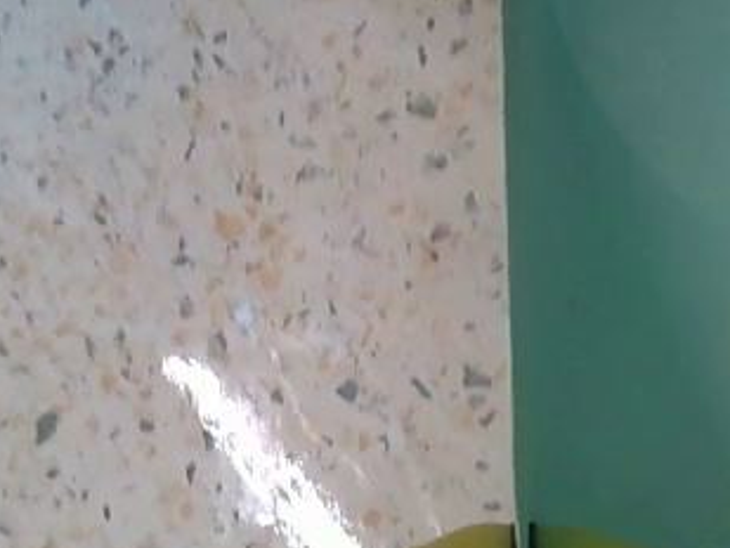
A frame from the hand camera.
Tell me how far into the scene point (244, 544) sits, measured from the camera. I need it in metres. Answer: 0.13 m
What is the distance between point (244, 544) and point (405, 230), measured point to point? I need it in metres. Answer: 0.05 m
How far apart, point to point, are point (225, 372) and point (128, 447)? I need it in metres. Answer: 0.02 m
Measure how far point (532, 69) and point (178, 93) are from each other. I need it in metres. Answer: 0.06 m
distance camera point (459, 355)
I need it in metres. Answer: 0.12 m
